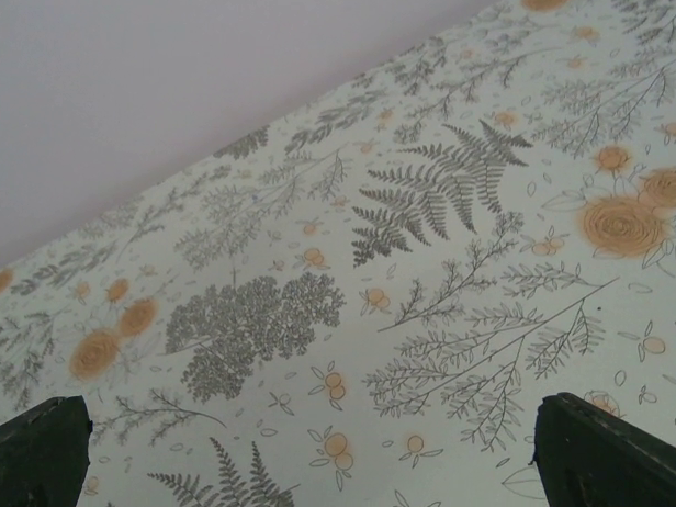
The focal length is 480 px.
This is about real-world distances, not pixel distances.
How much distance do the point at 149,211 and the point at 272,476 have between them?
263 millimetres

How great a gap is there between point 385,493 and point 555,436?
6.93 inches

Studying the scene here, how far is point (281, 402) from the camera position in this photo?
0.283m

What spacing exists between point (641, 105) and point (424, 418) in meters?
0.268

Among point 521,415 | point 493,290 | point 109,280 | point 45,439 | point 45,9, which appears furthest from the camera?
point 109,280

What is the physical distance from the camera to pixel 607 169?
1.059 feet

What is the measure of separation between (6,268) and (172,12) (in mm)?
282

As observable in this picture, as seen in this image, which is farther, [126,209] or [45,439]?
[126,209]

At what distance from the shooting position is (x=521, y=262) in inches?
11.75

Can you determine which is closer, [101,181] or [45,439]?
[45,439]

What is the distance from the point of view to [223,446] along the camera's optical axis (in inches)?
10.84

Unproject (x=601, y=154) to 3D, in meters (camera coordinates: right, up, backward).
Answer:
(0.176, 0.067, -0.331)

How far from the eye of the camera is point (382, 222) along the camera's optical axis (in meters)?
0.344

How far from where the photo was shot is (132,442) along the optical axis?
11.40 inches

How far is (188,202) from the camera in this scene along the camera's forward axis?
41.1cm

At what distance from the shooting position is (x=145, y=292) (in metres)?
0.361

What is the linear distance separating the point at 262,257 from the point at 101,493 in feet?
0.600

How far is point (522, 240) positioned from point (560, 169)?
0.065 meters

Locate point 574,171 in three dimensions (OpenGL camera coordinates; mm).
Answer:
(157, 55, -328)

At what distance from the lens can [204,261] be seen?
36.5 centimetres

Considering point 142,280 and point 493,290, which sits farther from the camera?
point 142,280

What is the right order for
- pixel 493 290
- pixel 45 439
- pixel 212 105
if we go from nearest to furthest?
pixel 45 439 → pixel 493 290 → pixel 212 105

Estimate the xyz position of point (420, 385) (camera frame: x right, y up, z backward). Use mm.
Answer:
(46, -74, -269)
